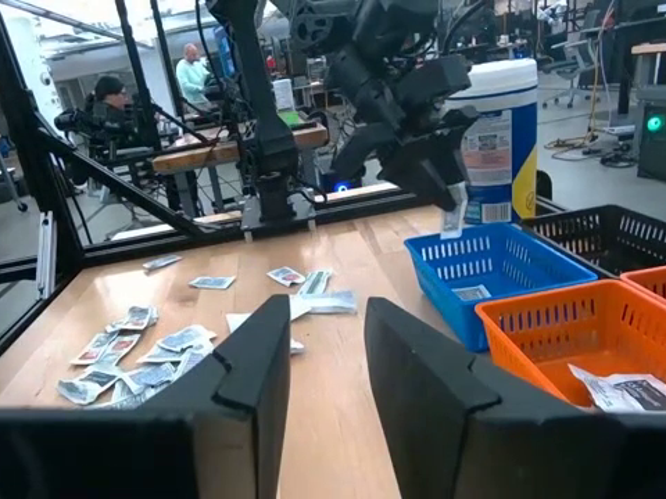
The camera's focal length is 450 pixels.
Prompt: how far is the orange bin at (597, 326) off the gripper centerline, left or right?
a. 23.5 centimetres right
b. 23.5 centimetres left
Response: a

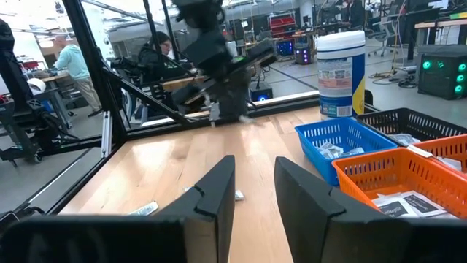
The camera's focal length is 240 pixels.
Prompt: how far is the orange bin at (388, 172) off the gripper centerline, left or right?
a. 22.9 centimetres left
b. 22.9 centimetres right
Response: b

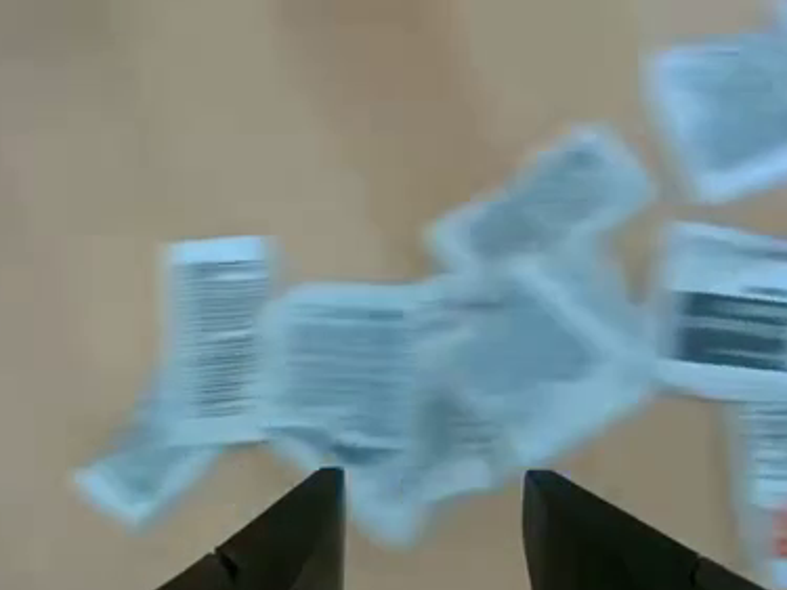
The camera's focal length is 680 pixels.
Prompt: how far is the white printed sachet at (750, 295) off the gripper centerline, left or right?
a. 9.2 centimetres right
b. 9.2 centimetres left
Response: a

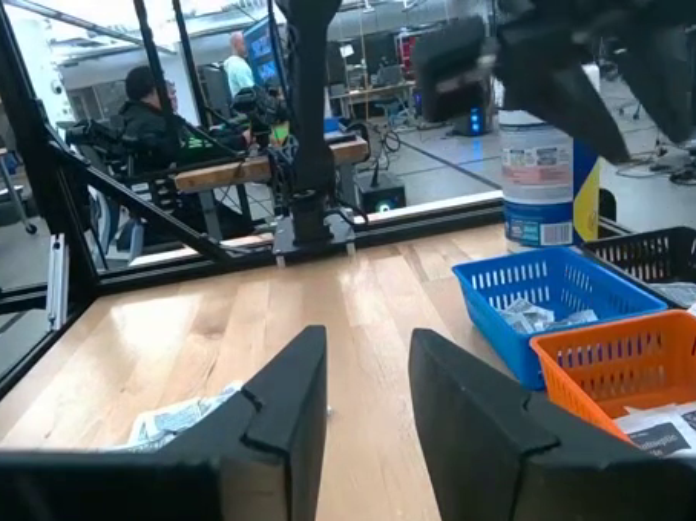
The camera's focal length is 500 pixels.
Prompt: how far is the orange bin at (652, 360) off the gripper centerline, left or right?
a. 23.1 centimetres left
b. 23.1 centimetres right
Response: b

